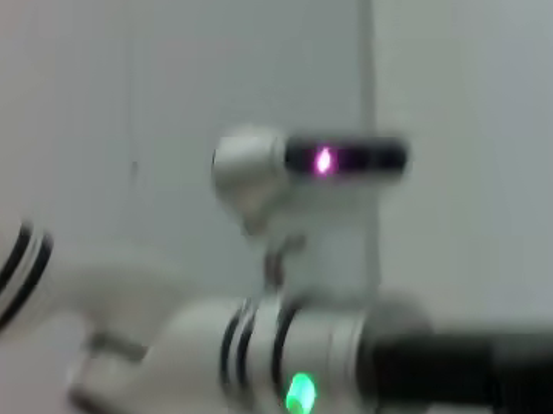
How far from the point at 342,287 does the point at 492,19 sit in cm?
54.7

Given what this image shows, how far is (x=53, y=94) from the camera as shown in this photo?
1.344m

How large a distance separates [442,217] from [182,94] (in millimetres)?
435

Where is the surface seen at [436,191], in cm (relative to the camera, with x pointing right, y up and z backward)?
(20.4, 2.0, -117.5)

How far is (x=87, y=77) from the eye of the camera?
1347mm

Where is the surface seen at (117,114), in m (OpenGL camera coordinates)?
(-0.224, 0.131, -1.356)

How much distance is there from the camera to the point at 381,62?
1.327 metres

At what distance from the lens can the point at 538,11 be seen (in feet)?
2.939

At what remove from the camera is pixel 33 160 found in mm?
1348

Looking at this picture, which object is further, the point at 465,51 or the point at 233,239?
the point at 233,239

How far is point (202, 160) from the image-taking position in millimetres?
1373

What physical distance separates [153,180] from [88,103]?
13.9 centimetres

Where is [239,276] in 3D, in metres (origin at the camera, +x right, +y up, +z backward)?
(-0.055, -0.103, -1.391)

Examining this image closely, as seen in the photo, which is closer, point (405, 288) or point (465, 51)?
point (465, 51)

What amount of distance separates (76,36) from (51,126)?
13.2 cm

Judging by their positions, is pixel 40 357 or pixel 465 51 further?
pixel 40 357

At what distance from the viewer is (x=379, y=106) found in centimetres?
135.5

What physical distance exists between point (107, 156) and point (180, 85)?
0.146 m

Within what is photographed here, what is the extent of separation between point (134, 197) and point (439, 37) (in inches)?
19.93

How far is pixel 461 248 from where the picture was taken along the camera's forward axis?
111.1cm

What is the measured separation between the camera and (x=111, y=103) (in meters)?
1.353
